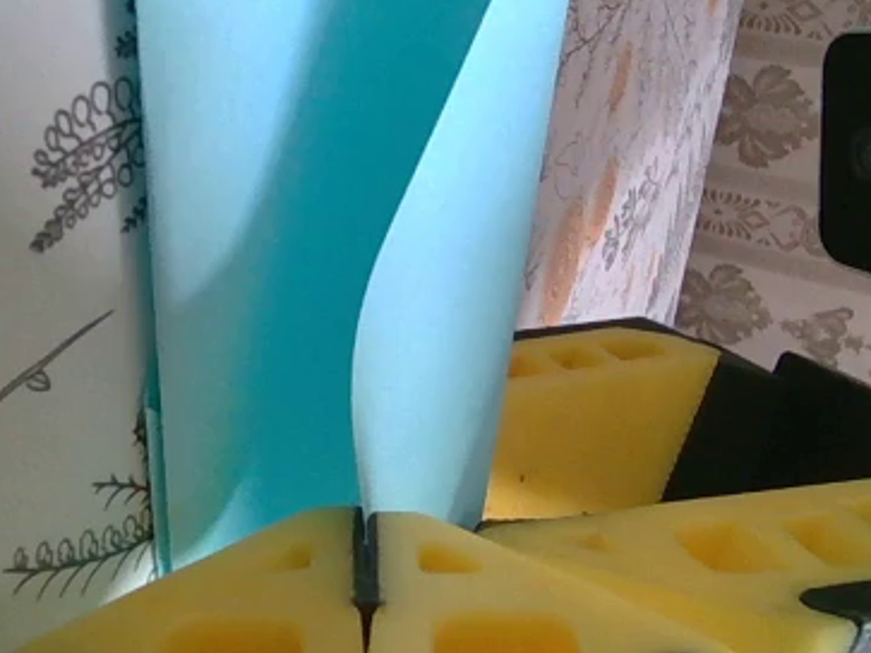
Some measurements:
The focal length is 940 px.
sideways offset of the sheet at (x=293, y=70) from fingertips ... left by 0.3 in
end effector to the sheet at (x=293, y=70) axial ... 0.7 in
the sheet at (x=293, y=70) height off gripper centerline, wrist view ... up by 1.8 in
